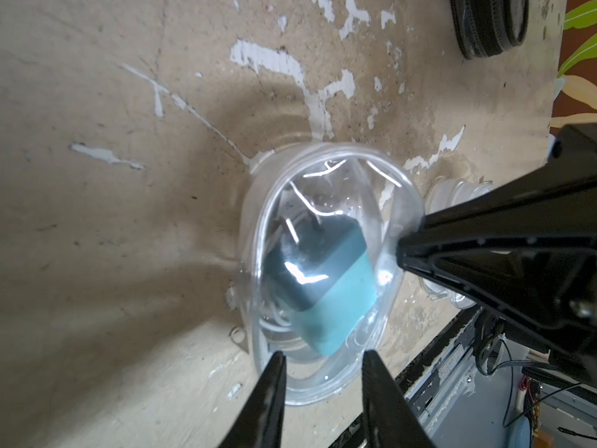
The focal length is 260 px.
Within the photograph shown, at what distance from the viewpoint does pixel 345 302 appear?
10.9 centimetres

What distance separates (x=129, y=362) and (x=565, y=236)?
0.154 m

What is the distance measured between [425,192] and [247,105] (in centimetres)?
16.3

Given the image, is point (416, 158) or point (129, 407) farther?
point (416, 158)

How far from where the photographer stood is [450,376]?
30.5cm

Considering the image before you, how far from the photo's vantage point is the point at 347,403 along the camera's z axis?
0.621 feet

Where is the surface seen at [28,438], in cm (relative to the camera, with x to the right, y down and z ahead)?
(-8.1, 6.1, 9.0)

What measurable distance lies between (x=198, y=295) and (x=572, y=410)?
87.5 centimetres

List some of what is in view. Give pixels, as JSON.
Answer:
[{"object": "teal plug", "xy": [317, 286]}]

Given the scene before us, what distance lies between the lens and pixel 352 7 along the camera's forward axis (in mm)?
136

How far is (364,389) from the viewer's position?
0.299 feet

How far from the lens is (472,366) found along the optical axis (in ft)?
1.136

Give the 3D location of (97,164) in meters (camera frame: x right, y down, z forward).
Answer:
(-0.062, -0.018, 0.088)

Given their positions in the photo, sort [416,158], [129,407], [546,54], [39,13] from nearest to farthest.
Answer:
[39,13] → [129,407] → [416,158] → [546,54]

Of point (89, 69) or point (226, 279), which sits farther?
point (226, 279)

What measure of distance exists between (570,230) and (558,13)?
0.583 m

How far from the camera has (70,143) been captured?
0.084m

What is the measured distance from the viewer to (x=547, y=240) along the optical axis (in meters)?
0.081
